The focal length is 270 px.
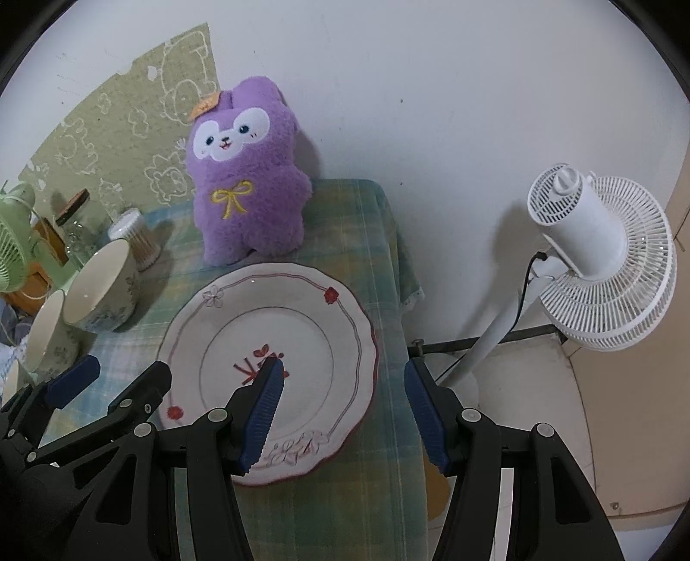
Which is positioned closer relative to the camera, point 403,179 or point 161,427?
point 161,427

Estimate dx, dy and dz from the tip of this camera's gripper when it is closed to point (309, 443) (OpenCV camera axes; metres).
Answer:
(-0.022, 0.054, 0.014)

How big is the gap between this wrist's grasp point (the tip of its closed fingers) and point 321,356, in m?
0.072

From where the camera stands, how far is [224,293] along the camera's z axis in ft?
0.723

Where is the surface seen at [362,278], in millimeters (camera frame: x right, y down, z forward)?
(18, -16, 248)

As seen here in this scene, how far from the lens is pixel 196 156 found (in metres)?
0.228

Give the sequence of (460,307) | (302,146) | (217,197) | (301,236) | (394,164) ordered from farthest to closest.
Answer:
(460,307), (394,164), (302,146), (301,236), (217,197)

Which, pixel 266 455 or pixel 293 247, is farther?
pixel 293 247

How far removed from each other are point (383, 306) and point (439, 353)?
2.574 ft

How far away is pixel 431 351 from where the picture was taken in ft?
2.980

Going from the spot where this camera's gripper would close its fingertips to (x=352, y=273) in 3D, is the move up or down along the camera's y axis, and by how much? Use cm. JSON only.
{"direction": "up", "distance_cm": 5.7}

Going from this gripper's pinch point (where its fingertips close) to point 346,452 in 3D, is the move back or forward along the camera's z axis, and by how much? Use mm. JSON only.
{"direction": "forward", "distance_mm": 32}

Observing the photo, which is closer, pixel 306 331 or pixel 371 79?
pixel 306 331

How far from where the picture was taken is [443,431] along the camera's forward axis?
0.070m

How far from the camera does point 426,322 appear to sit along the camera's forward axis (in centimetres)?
72.8

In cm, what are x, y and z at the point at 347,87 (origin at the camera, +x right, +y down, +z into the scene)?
(0.5, -26.1, 25.9)

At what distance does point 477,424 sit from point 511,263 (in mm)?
597

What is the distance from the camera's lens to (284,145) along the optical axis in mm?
241

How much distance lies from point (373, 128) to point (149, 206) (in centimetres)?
39.9

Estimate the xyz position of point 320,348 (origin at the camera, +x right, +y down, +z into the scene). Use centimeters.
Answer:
(-1.7, 4.1, 20.2)

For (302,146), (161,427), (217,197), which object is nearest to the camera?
(161,427)

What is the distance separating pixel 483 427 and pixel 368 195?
0.314 metres

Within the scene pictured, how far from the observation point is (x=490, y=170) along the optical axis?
1.153 ft

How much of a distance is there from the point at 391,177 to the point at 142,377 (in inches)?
15.40

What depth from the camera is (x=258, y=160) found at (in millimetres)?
227

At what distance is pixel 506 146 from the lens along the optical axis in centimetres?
31.1

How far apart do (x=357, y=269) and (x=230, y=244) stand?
133mm
